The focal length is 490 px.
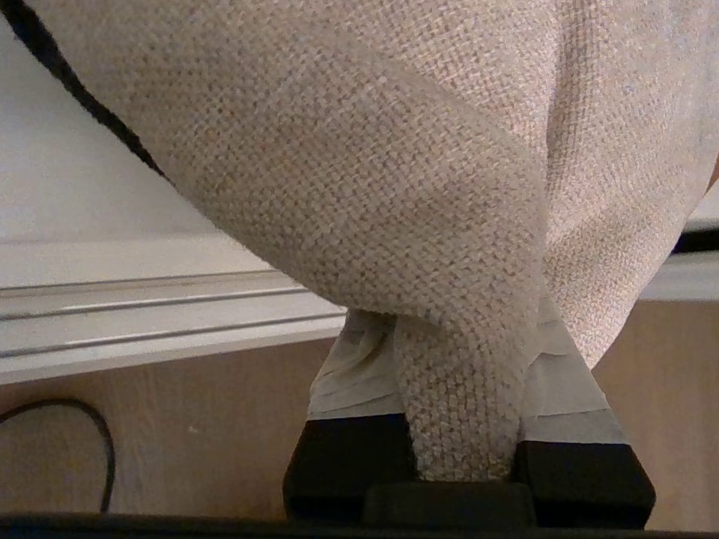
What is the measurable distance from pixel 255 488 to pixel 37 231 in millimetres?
435

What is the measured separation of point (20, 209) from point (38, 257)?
0.056 m

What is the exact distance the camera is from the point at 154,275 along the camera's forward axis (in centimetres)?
62.7

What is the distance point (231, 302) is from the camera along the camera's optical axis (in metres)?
0.669

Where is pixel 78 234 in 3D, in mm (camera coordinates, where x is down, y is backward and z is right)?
(-40, -591, -323)

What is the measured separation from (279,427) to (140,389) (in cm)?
20.1

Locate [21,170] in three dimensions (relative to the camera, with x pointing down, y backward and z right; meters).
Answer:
(-0.109, -0.570, -0.371)

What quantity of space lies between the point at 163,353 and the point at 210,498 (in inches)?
8.65

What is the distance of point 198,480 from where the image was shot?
2.219ft

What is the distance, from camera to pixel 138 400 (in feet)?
2.157

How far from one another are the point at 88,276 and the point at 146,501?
297 mm

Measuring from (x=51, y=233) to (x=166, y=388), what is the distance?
0.238 m

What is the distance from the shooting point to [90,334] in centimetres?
58.7

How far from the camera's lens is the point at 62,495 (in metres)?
0.606

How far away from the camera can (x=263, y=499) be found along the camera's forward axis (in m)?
0.713

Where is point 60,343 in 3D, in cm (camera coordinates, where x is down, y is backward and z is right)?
(8.4, -57.3, -33.3)

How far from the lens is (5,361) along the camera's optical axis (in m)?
0.549

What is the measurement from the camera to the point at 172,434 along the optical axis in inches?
26.38
